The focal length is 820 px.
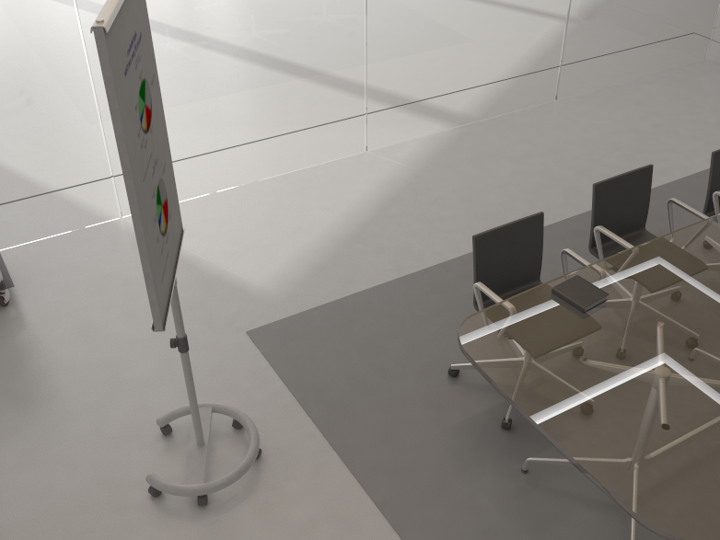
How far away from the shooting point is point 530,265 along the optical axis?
4.02m

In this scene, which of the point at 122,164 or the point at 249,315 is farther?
the point at 249,315

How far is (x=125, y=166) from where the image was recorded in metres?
2.49

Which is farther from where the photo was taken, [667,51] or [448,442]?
[667,51]

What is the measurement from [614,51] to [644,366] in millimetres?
4650

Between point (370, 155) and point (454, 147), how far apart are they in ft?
2.15

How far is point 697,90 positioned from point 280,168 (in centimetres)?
384

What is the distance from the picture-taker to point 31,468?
12.1 ft

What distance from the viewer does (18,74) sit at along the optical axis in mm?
4683

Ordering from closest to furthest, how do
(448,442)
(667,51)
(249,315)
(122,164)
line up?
(122,164)
(448,442)
(249,315)
(667,51)

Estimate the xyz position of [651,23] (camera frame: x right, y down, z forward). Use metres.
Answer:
(2.53, -2.14, 7.11)

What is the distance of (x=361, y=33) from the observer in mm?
5679

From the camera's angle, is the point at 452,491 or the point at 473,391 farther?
the point at 473,391

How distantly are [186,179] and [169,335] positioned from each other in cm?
147

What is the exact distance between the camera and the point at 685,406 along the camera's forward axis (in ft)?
9.69

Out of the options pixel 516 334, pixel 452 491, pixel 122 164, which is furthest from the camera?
pixel 452 491

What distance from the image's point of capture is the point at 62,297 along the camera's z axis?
4737 mm

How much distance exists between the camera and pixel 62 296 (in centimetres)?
474

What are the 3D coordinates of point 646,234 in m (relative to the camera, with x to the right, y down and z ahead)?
(1.58, -0.20, 4.46)

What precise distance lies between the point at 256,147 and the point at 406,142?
126cm

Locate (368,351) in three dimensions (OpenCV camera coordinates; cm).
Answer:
(5, 43, 431)

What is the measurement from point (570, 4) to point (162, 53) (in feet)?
10.9

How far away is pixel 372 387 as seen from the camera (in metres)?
4.09
